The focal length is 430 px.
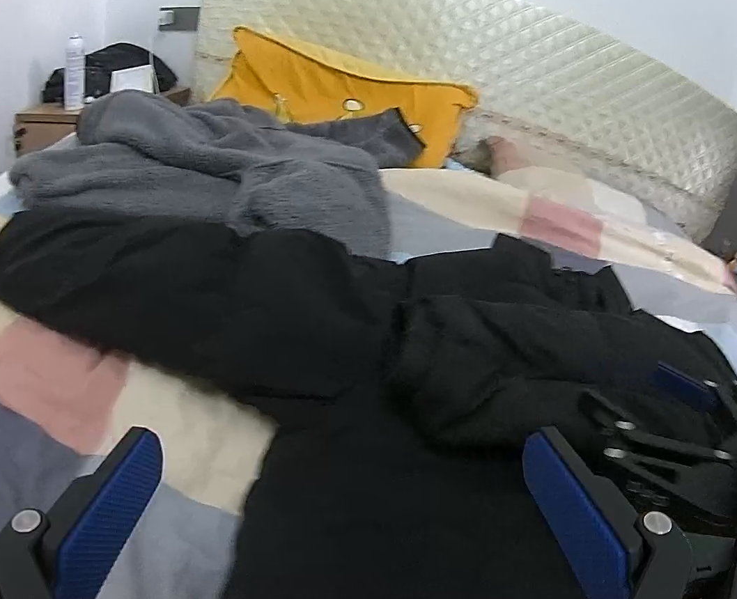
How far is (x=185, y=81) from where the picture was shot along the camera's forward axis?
1.195m

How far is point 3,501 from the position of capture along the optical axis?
19.1 centimetres

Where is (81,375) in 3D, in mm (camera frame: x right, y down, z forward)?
(-245, 64, 304)

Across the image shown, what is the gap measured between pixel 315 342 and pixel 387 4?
3.322 ft

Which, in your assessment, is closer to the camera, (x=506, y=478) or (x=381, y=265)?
(x=506, y=478)

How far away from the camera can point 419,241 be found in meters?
0.621

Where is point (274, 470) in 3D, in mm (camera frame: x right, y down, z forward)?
(-63, 116, 270)

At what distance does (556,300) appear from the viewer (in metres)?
0.477

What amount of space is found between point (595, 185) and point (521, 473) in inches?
35.50

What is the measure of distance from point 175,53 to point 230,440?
4.442 ft

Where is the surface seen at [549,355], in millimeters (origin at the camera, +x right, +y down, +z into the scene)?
(148, 45, 326)

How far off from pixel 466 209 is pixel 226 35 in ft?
2.854

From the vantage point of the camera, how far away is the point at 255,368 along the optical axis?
320 mm

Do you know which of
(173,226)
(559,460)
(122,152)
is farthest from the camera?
(122,152)

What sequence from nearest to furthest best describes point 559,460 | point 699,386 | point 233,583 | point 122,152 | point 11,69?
point 559,460
point 233,583
point 699,386
point 122,152
point 11,69

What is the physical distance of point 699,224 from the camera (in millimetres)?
1110

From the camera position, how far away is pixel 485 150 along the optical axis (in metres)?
1.082

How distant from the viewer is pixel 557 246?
0.721 metres

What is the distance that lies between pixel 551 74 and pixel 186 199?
100.1 centimetres

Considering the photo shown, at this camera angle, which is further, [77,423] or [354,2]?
[354,2]

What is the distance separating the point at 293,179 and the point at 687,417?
49.7cm

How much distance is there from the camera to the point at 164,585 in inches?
7.61
